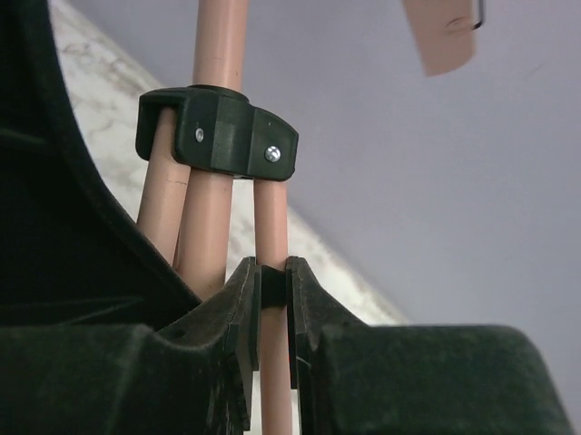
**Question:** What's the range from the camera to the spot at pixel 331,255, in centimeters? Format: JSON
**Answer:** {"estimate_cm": 52.5}

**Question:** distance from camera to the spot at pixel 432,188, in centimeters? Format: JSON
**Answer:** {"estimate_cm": 43.9}

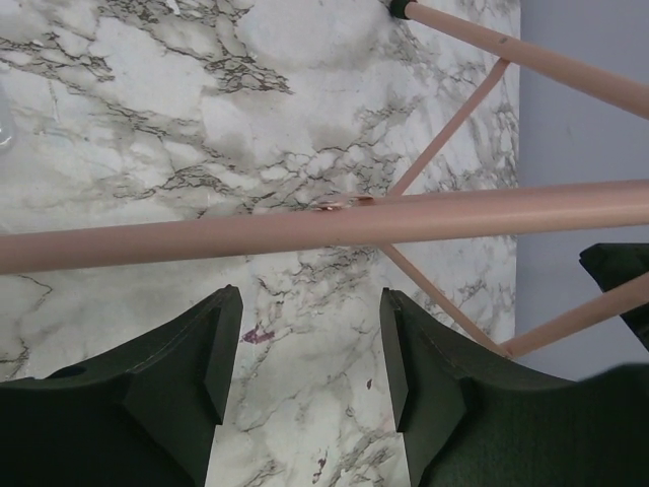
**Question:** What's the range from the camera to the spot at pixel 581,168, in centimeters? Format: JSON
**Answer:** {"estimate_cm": 66.3}

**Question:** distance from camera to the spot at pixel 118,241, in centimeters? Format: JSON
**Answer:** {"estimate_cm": 12.6}

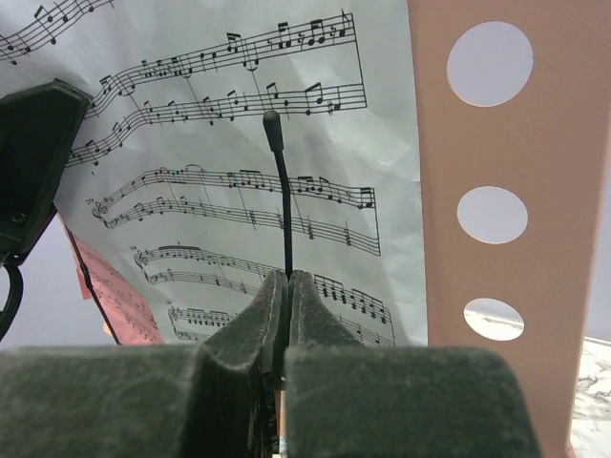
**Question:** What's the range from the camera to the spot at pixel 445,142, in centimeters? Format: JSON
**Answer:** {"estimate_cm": 10.8}

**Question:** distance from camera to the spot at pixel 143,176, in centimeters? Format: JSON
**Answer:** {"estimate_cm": 19.0}

